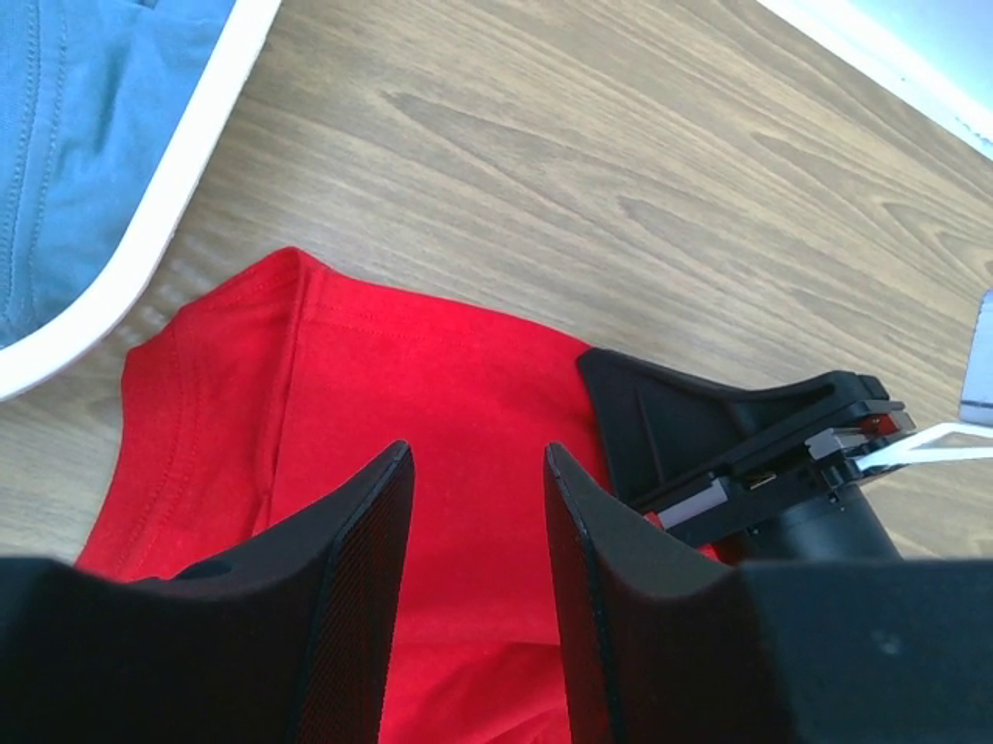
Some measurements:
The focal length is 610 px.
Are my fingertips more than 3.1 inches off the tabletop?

yes

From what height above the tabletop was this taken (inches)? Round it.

~11 inches

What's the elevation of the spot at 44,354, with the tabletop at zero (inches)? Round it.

~3 inches

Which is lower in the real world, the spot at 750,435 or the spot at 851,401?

the spot at 750,435

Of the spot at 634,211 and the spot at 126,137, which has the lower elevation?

the spot at 634,211

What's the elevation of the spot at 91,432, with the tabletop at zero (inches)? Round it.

~0 inches

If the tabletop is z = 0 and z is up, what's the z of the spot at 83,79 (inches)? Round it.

~2 inches

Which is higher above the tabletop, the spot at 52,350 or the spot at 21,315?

the spot at 52,350

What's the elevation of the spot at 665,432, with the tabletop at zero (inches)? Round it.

~2 inches

